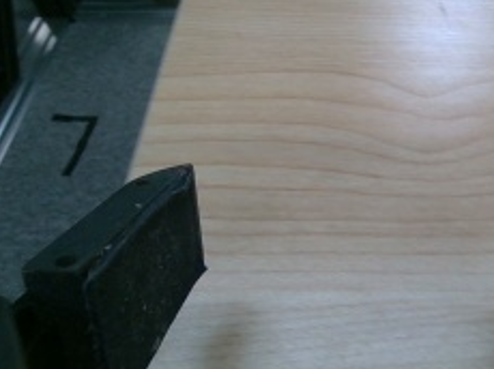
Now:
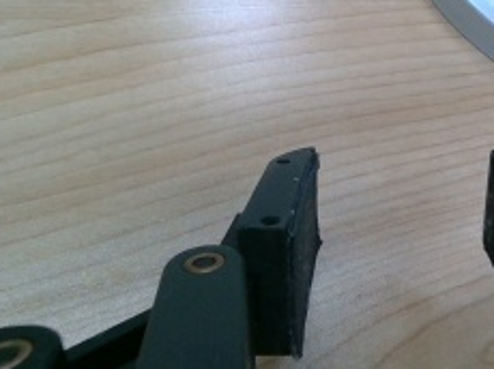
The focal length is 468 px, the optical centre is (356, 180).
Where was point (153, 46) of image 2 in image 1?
out of view
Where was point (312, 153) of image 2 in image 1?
on the gripper
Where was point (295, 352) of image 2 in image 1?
on the gripper
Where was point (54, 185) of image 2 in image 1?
out of view
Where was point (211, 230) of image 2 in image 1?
out of view
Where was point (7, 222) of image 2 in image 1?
out of view
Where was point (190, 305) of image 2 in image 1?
on the gripper
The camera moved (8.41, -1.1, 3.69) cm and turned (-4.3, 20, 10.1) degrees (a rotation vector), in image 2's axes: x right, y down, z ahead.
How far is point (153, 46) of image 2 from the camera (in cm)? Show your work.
In image 1: out of view, so can't triangulate
Depth ≈ 14.5 cm
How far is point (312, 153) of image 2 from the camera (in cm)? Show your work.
In image 1: it moves with the camera, so can't triangulate
Depth ≈ 9.7 cm
